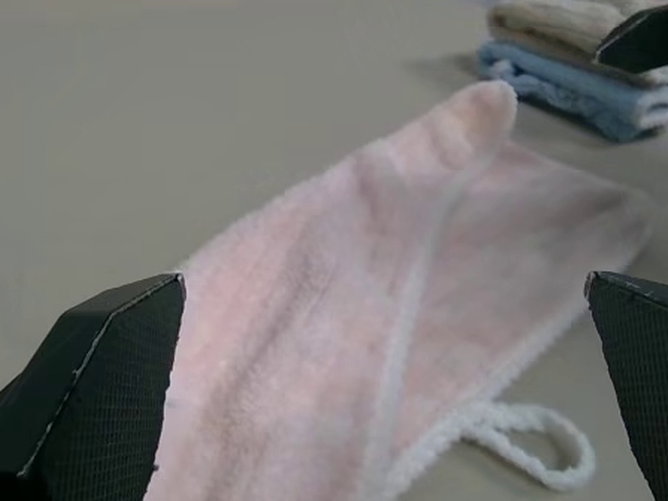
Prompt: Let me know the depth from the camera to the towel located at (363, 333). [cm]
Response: 21.6 cm

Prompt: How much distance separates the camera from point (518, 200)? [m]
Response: 0.329 m

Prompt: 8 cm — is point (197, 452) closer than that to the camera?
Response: no

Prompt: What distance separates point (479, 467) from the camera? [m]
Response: 0.184 m

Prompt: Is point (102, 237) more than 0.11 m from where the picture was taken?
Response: yes

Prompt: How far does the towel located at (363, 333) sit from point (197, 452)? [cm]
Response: 7.4 cm

